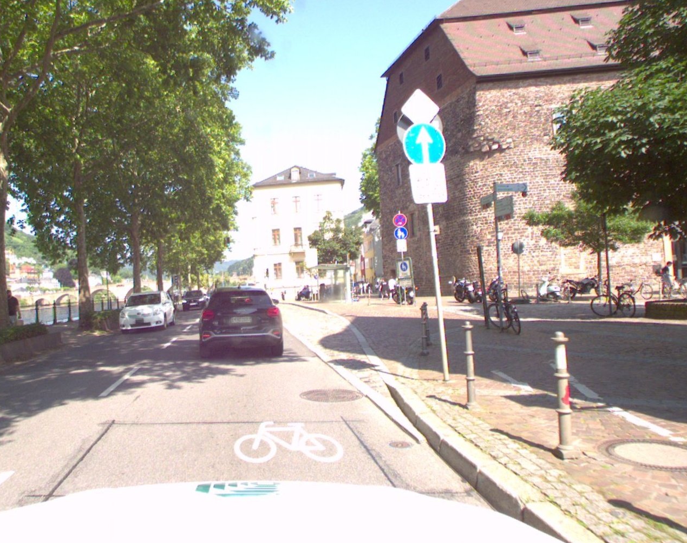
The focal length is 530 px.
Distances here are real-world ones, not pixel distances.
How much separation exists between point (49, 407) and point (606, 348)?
8846 mm

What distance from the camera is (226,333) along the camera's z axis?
10.1 metres

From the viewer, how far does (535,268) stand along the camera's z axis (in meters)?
37.1

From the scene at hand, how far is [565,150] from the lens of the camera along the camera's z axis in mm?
16791

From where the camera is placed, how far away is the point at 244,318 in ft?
33.7

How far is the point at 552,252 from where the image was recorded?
1467 inches

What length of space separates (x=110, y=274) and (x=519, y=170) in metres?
33.4

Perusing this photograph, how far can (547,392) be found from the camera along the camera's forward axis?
6.36 m

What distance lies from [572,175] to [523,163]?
22.6 meters

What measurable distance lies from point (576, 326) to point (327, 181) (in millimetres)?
52903

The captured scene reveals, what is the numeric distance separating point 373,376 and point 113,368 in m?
5.11

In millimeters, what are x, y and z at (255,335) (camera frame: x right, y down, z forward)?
(-1812, 1264, 10259)

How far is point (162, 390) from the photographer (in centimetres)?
727

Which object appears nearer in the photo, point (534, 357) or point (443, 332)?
point (534, 357)

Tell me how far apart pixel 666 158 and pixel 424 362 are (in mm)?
9518

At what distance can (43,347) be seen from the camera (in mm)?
14014

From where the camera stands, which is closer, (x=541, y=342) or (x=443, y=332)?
(x=541, y=342)

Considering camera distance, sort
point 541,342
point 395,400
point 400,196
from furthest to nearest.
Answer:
point 400,196
point 541,342
point 395,400

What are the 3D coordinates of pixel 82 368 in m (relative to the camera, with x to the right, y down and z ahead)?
(-5.41, 1.98, 9.96)

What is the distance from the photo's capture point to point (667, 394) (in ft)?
20.4

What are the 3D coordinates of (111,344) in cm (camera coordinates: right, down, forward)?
(-724, 224, 1513)

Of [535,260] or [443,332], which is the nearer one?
[443,332]

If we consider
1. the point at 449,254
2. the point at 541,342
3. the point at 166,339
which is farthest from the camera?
the point at 449,254
